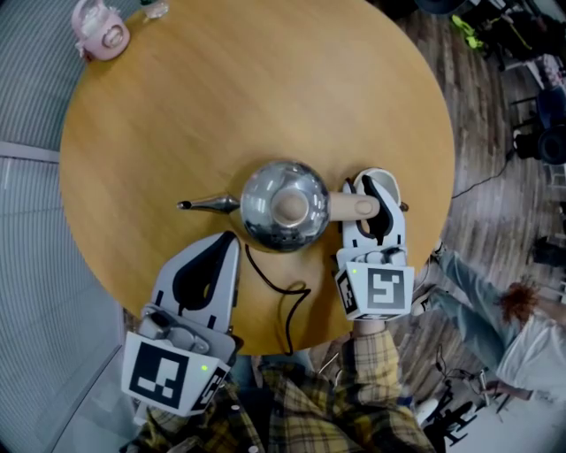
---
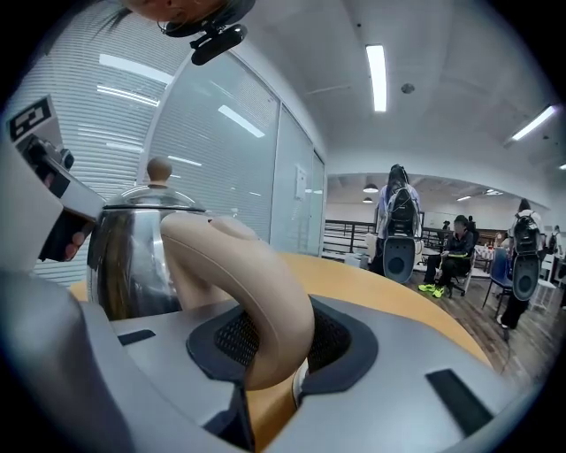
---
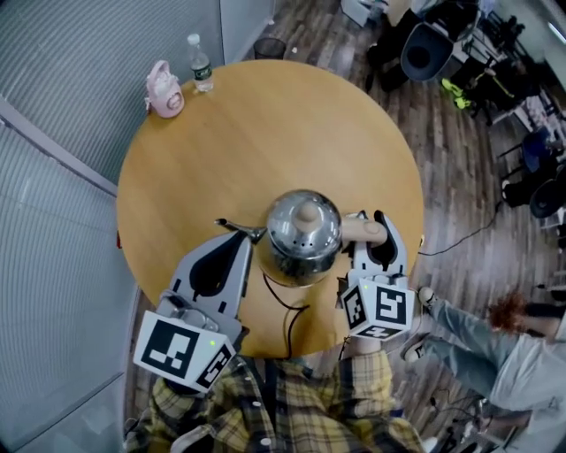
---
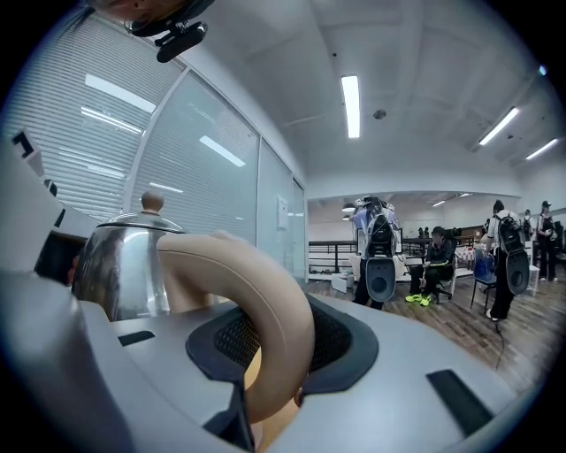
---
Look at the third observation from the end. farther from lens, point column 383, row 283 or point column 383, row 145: Point column 383, row 145
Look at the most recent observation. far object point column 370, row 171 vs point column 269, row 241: Point column 370, row 171
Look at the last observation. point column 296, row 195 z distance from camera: 2.8 m
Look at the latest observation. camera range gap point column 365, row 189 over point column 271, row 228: 1.2 m
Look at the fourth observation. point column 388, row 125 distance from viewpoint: 2.2 m
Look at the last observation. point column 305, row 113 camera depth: 2.3 m
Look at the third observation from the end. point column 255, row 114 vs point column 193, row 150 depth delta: 0.3 m
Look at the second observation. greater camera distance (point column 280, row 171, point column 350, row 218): Point column 350, row 218
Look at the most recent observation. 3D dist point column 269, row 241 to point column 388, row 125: 3.7 m
